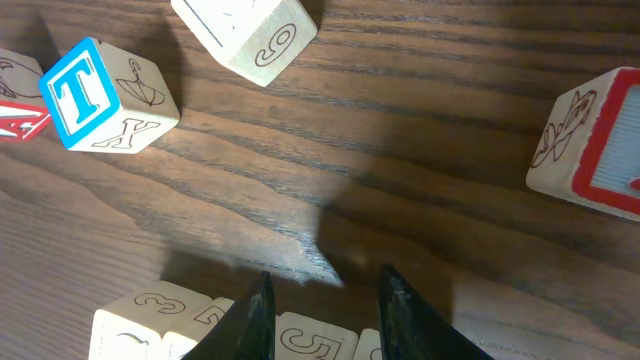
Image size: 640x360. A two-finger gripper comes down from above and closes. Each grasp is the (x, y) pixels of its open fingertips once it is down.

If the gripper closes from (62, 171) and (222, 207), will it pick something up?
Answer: No

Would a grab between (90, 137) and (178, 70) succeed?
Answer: Yes

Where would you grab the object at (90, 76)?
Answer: [[100, 189], [185, 27]]

